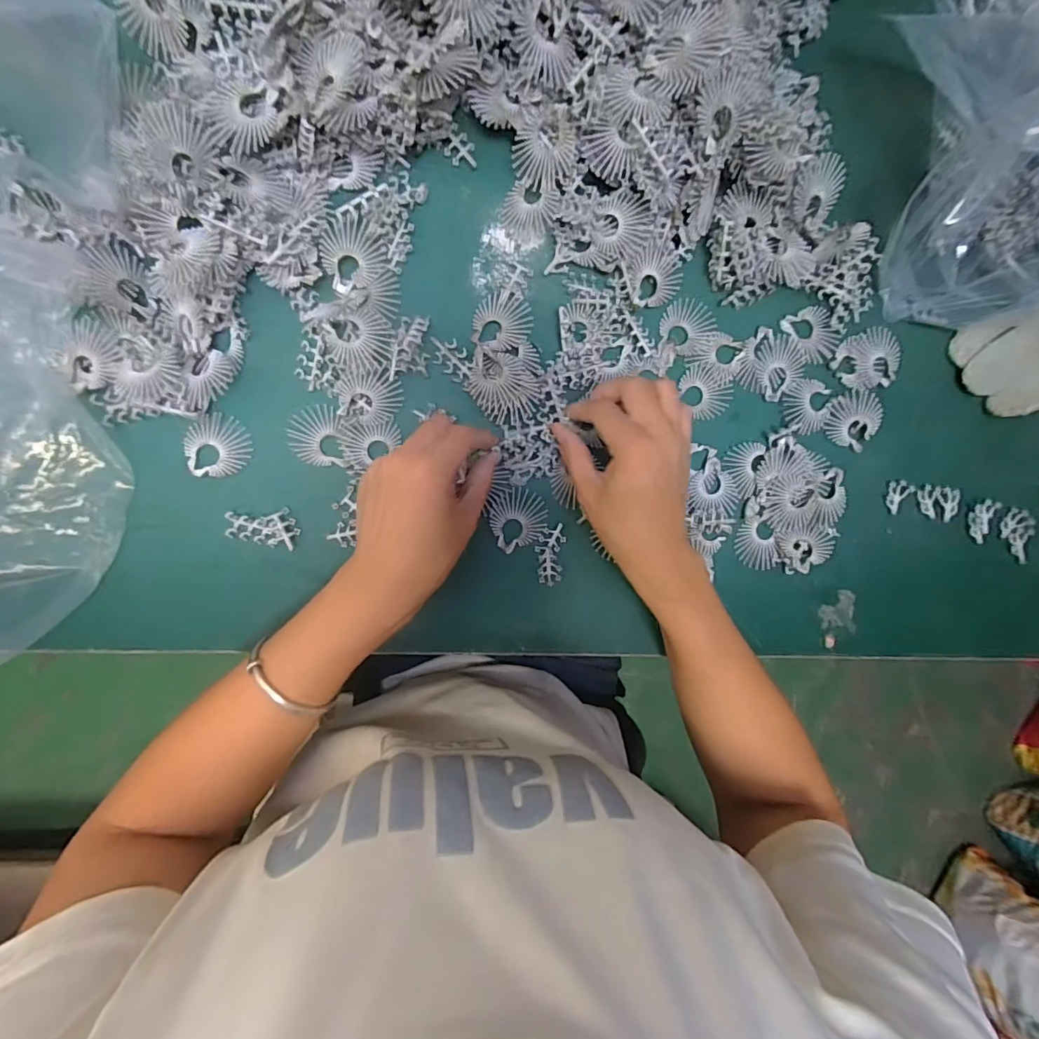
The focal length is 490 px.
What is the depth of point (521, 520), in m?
0.34
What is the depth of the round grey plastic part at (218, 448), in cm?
32.4
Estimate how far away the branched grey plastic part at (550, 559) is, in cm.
35.1
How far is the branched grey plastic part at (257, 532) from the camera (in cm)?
32.8
